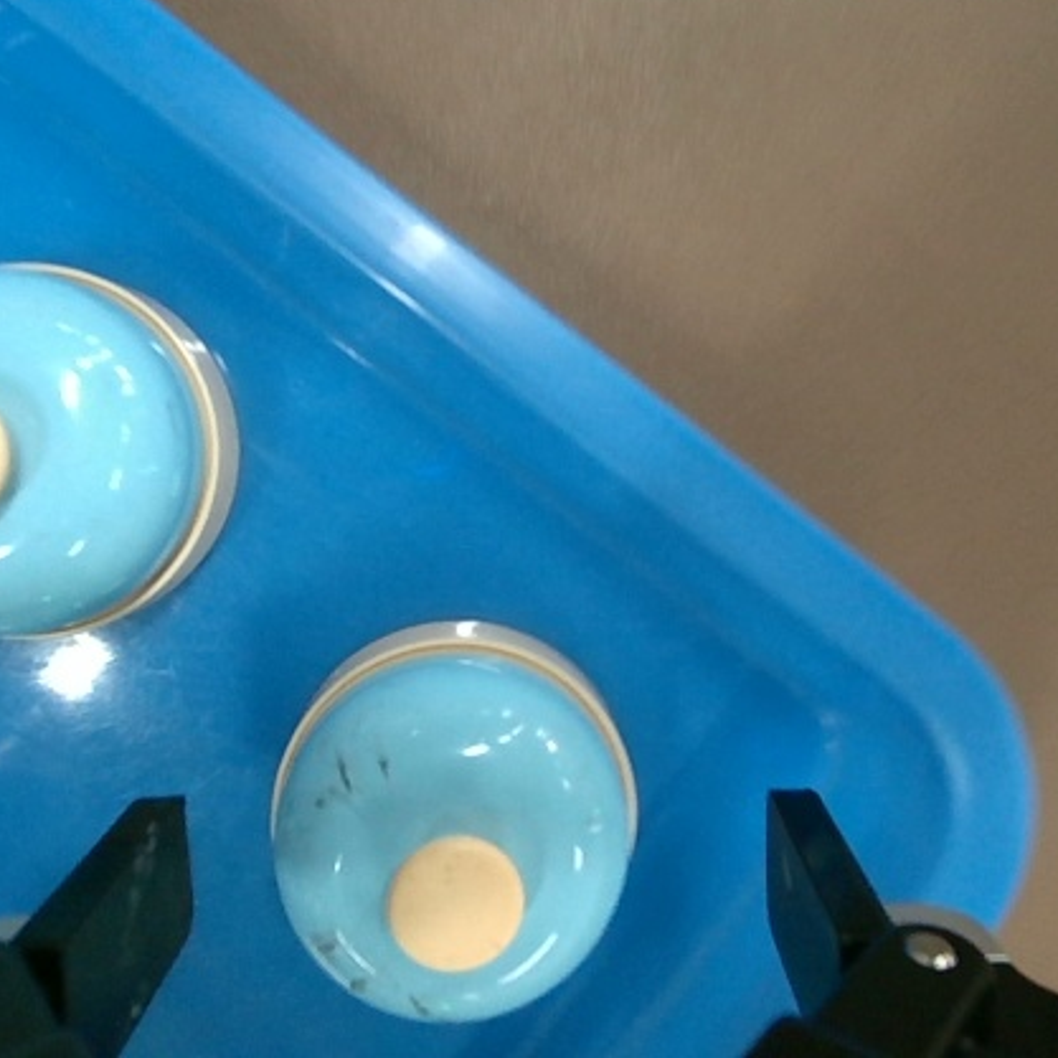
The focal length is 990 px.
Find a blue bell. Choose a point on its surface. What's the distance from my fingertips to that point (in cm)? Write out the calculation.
Where the fingertips would meet: pixel (478, 810), depth ≈ 16.4 cm
Blue bell: pixel (455, 851), depth ≈ 14.5 cm
Forward = object depth − fingertip depth = 14.5 − 16.4 = -1.9 cm
Right of the fingertips ≈ -0.2 cm
Down from the fingertips ≈ -0.1 cm
Total distance = √(forward² + right² + down²) = √((-1.9)² + (-0.2)² + (-0.1)²) = 1.9 cm
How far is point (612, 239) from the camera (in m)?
0.187
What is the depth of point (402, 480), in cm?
18.3
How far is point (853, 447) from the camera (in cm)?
19.1
